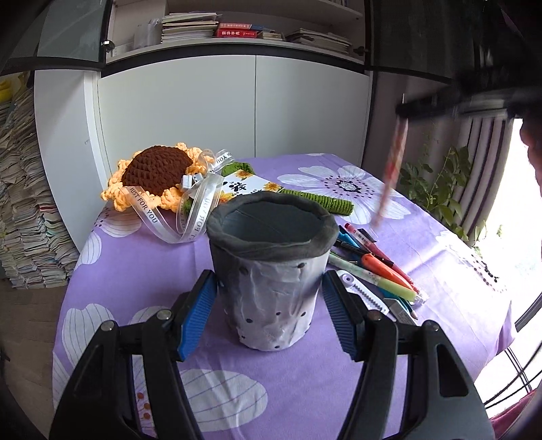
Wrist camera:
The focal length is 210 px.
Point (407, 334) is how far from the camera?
0.065 m
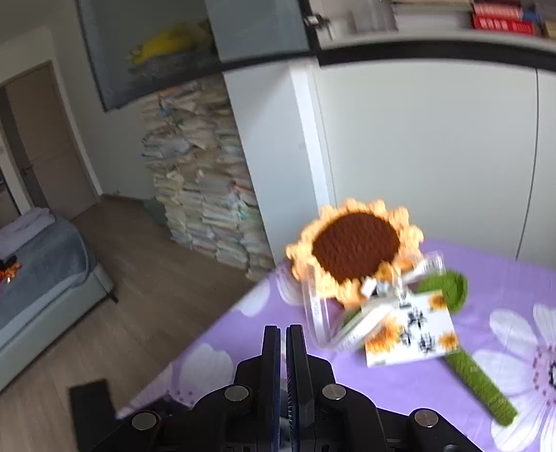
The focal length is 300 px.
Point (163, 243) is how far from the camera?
1.820 m
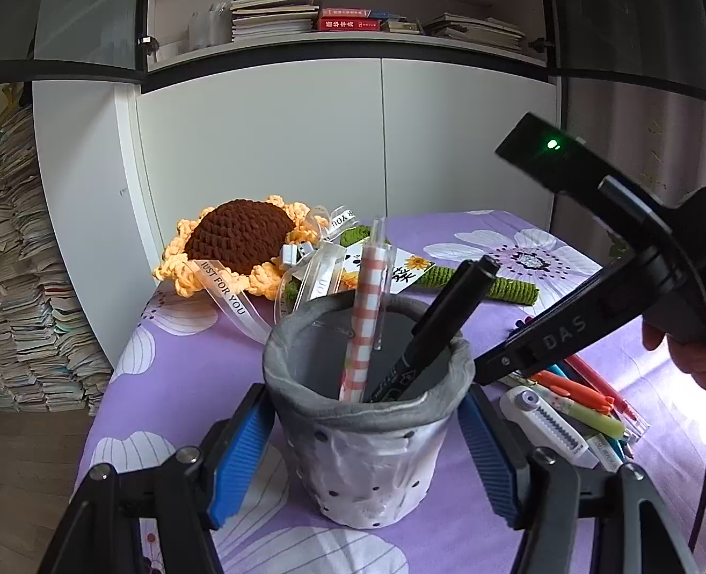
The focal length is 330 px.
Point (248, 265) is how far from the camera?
0.318 m
